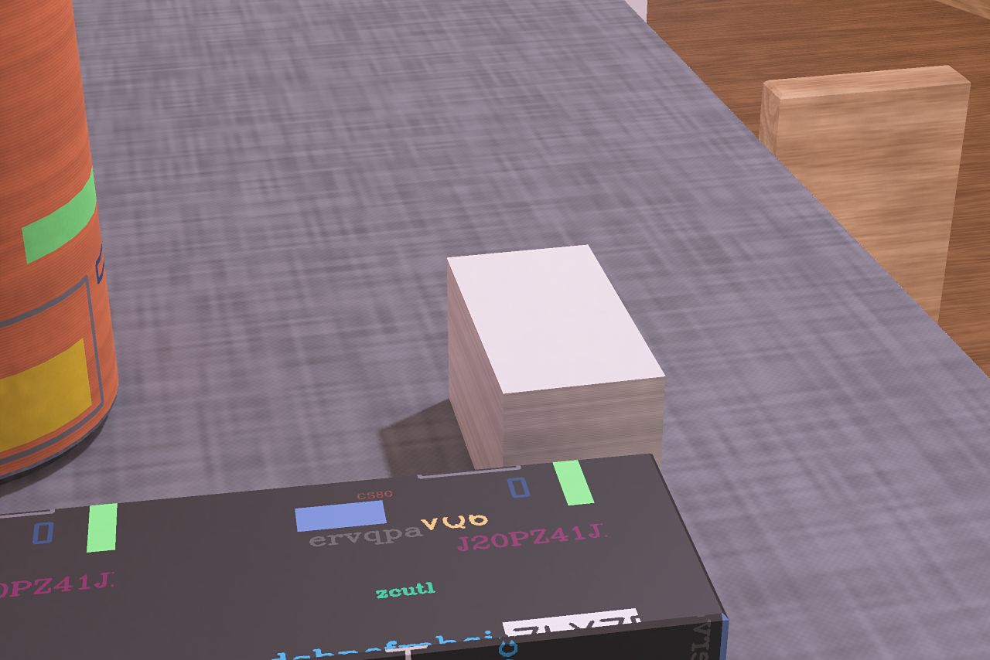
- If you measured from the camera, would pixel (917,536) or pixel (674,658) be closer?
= pixel (674,658)
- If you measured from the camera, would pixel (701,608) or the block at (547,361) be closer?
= pixel (701,608)
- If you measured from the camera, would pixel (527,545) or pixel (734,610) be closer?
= pixel (527,545)
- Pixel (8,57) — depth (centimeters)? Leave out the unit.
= 32.2
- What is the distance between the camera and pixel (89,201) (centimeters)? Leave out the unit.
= 35.8
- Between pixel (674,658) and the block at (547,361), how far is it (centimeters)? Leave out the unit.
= 8.5
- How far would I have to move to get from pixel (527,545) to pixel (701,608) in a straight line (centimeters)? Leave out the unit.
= 3.1
